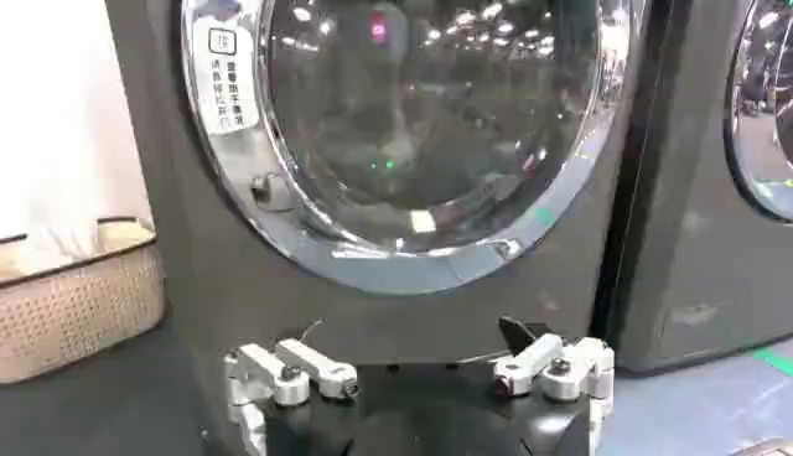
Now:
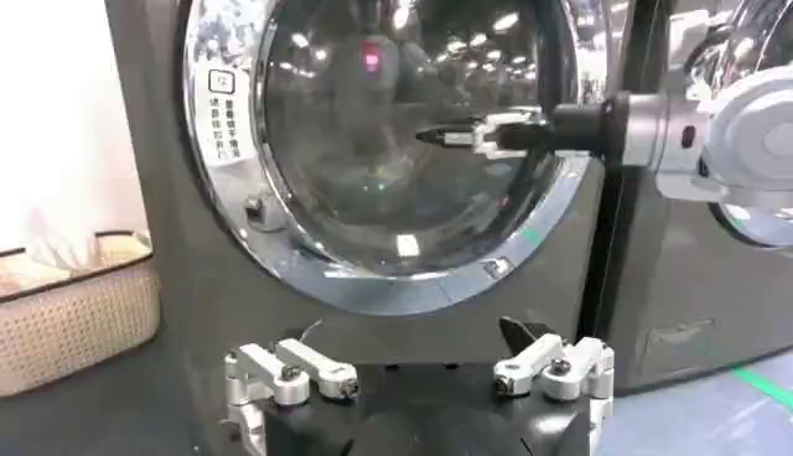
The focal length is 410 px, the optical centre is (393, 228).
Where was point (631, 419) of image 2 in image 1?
[648, 401]
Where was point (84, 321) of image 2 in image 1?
[88, 306]
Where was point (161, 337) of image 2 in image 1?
[167, 322]
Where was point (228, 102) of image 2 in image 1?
[230, 64]
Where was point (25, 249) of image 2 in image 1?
[27, 236]
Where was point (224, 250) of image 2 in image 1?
[232, 231]
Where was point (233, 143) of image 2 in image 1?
[236, 109]
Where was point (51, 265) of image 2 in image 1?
[53, 251]
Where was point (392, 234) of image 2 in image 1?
[405, 211]
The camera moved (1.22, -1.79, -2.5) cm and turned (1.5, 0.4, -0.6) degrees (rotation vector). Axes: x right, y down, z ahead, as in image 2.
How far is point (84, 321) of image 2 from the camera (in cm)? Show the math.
In image 1: (88, 306)
Lens distortion: small
Corrected for the turn = (88, 306) rotated by (-1.5, -0.4, 0.6) degrees = (81, 314)
Parallax in y = 314 - 321 = -7 px, too small to triangulate
Estimated depth ~ 89.6 cm
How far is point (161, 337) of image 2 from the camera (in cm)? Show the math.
In image 1: (167, 322)
Lens distortion: small
Corrected for the turn = (167, 322) rotated by (-1.5, -0.4, 0.6) degrees = (161, 331)
Parallax in y = 331 - 337 = -6 px, too small to triangulate
Estimated depth ~ 105.0 cm
